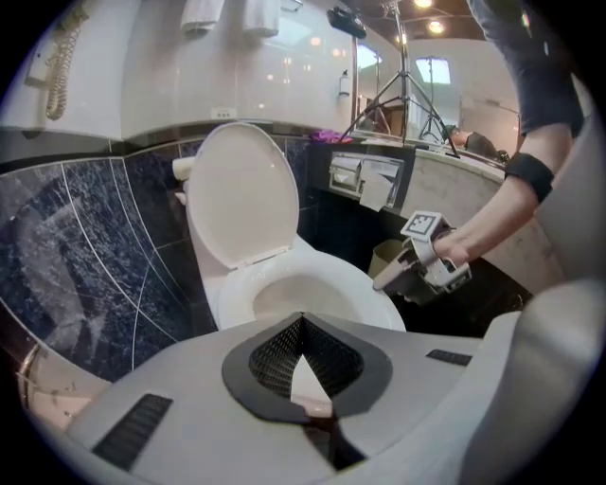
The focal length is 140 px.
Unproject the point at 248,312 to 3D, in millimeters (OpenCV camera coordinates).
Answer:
(-137, 191, 347)

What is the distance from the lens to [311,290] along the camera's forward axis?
1.543ft

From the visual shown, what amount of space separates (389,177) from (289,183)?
347 mm

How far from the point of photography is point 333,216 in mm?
1037

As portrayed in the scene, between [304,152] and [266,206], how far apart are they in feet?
1.44

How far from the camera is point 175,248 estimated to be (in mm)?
541

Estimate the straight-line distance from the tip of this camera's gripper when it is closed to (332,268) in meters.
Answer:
0.36

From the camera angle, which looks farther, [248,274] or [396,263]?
[248,274]

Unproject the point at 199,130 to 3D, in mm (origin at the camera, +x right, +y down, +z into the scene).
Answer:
(-378, -416, 390)

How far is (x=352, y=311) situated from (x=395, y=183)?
424mm

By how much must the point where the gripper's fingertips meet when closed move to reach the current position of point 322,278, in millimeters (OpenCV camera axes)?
(65, 70, 338)

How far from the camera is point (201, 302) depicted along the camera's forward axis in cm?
74.7

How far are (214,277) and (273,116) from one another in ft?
2.30

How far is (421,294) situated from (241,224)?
1.649ft

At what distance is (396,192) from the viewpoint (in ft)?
1.36

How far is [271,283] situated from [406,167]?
0.57 metres

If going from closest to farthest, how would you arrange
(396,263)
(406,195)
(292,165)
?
(396,263) → (406,195) → (292,165)

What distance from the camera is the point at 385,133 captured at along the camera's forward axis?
2.421ft

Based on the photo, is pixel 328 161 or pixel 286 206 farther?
pixel 328 161

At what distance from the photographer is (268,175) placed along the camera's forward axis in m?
0.44

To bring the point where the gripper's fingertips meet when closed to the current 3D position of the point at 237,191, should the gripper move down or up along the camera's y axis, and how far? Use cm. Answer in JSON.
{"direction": "up", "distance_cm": 20.2}

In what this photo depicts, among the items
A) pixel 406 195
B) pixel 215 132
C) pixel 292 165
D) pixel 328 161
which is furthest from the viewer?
pixel 292 165

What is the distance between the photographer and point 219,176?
1.183 ft

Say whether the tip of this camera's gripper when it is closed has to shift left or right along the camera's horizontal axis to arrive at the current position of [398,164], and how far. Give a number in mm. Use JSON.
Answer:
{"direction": "right", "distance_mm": 307}

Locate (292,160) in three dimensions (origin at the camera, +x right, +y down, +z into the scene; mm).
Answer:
(-39, -410, 675)

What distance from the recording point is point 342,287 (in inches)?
15.92
